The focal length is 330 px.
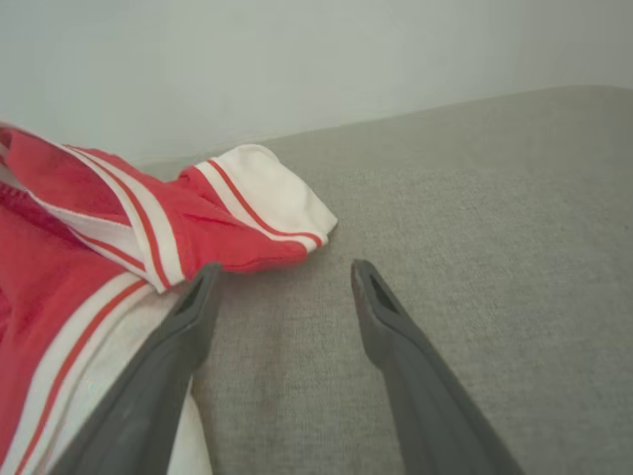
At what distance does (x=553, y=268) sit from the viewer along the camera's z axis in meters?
0.169

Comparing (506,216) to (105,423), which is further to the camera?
(506,216)

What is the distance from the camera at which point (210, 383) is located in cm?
14.8

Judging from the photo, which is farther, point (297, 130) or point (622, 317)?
point (297, 130)

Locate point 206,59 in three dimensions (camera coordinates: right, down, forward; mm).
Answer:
(-159, -259, 476)

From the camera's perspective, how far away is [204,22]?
0.450 m

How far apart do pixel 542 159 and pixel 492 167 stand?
37mm

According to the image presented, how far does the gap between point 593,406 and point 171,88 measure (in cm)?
58.0

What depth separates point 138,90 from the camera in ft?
1.630

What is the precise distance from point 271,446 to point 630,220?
0.229m

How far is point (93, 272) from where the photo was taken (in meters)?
0.146

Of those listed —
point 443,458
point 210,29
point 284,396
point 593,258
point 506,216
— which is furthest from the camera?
point 210,29

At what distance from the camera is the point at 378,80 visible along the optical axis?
49.6cm

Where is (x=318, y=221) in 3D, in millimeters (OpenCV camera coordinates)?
(2, -10, 210)

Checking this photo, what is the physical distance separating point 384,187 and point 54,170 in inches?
7.99

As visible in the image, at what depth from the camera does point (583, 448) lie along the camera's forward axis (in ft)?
0.364

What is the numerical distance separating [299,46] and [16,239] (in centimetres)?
43.8

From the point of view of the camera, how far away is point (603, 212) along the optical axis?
19.5cm

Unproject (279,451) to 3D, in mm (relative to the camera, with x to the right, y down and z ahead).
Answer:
(-15, 87, 123)

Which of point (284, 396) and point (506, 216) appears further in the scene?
point (506, 216)

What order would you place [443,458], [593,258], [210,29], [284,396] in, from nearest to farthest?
[443,458], [284,396], [593,258], [210,29]

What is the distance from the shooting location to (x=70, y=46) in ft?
1.505

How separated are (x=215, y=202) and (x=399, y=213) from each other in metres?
0.119
